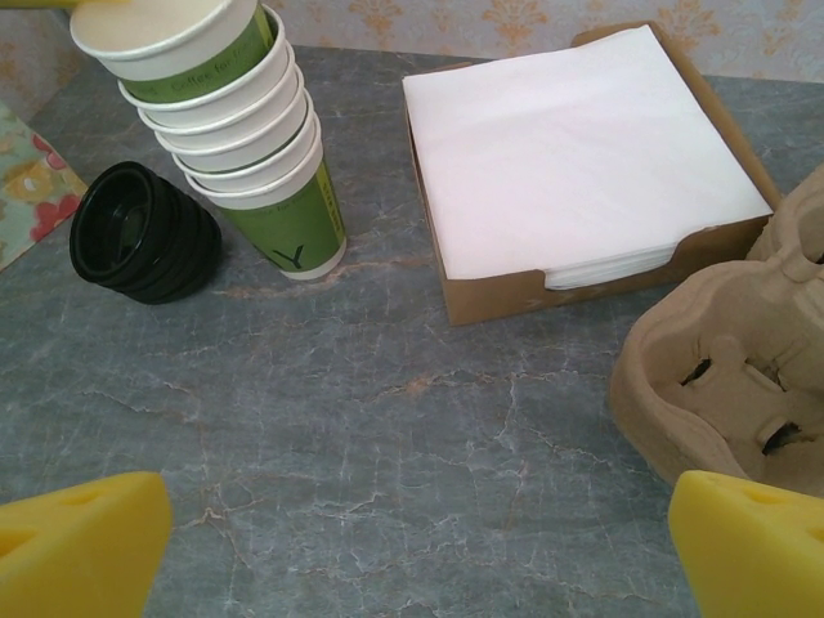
(1) Would turning the camera left swing it toward or away from the pulp cup carrier? Return JSON.
Solution: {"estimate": "away from"}
(2) If you're looking at the pulp cup carrier in the image and want to look at the black lids next, which way do you shift your gaze, right or left? Return JSON.
Solution: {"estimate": "left"}
(3) If we cropped this photo down to only its right half, would the black lids still be in it? Return JSON.
Solution: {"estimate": "no"}
(4) Reading the image line by line, starting at the top like a page of text, which of the black lids or the pulp cup carrier comes earlier? Return JSON.
Solution: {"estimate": "the black lids"}
